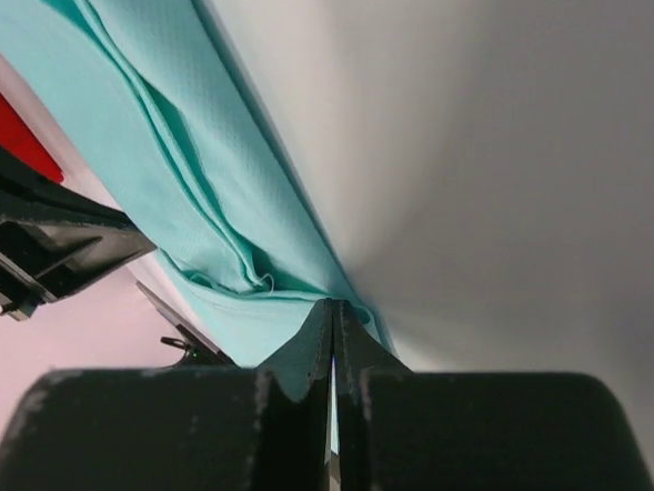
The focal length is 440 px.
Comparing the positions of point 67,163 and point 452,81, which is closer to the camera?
point 452,81

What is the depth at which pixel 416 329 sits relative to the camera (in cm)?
13.7

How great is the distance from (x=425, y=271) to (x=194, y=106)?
0.076 m

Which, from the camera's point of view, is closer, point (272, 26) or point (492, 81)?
point (492, 81)

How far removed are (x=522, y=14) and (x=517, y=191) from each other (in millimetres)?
30

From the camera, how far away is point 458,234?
9.7cm

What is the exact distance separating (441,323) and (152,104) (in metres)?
0.107

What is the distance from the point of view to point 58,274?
0.295 meters

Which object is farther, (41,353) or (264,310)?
(41,353)

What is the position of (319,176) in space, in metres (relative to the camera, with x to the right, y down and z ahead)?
(-0.002, -0.020, 0.121)

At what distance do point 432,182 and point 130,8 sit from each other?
0.083 metres

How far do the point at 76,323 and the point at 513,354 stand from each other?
35.28 inches

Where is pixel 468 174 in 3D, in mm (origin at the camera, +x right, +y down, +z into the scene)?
(28, -14, 84)

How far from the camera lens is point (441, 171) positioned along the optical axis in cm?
8.9

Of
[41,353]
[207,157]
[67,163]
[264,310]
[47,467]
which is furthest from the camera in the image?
[41,353]

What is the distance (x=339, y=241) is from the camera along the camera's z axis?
5.36 inches

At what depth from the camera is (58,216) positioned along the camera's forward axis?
10.71 inches

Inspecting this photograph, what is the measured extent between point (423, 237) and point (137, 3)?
0.089 meters

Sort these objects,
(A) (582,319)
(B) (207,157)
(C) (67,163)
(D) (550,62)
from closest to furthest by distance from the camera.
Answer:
1. (D) (550,62)
2. (A) (582,319)
3. (B) (207,157)
4. (C) (67,163)

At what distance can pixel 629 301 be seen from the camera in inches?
2.98

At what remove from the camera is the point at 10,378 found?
77.1cm

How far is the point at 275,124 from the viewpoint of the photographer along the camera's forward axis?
0.120 metres

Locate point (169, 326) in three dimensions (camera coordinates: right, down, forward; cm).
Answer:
(-34.5, 17.5, 95.1)
